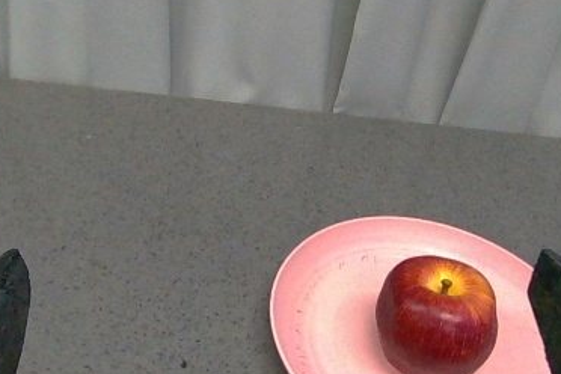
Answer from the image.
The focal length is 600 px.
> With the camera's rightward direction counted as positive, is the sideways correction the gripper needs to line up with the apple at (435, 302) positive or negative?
Positive
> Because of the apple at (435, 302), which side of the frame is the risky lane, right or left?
Right
